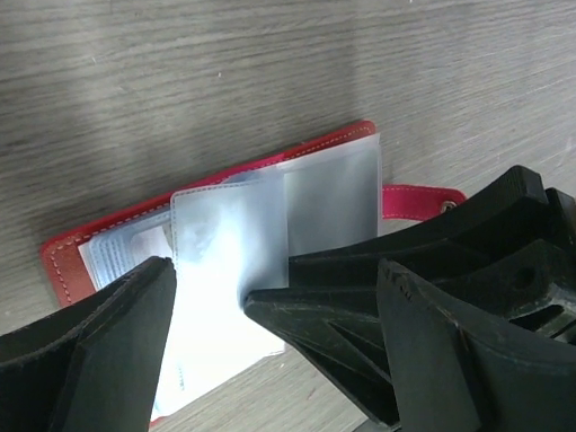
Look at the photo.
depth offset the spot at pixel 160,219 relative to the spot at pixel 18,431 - 0.106m.
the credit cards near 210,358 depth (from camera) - 0.195m.
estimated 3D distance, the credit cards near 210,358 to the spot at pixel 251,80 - 0.120m.
